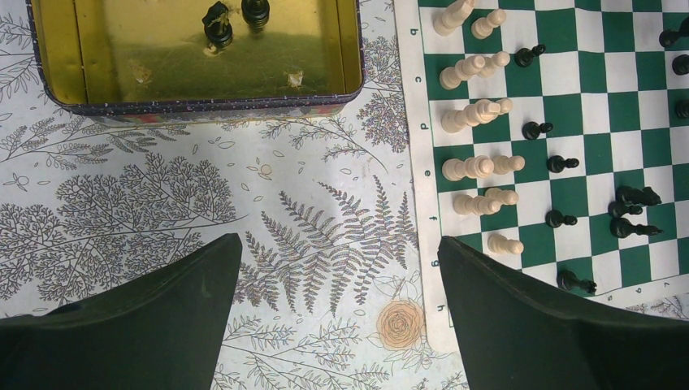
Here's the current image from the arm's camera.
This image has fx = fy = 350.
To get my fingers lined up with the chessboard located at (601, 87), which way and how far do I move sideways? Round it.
Right by 24 cm
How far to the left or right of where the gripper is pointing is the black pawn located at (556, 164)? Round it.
Right by 18 cm
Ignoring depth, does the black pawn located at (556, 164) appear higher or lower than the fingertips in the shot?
Higher
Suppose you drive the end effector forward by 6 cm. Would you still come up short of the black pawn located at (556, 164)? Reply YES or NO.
YES
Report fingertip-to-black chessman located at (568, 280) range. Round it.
~26 cm
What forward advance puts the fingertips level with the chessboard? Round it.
~20 cm
